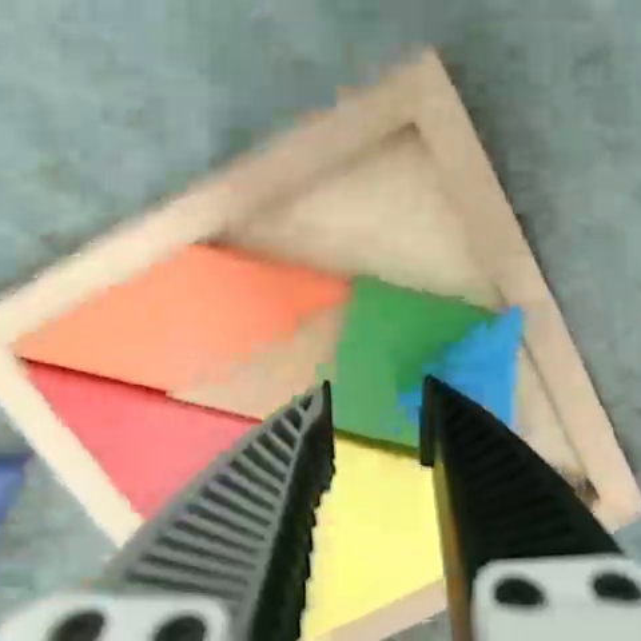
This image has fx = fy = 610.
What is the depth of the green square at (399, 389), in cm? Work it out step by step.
Actual size ≈ 3.6 cm
Edges: (386, 441), (425, 293)
Size in the image = √((425 - 386)² + (441 - 293)²) = 153 px
Depth = focal length × actual size / size in the image = 610 × 3.6 / 153 = 14.4 cm
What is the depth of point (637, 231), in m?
0.137
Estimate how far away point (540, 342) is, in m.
0.136
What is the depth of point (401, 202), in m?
0.129
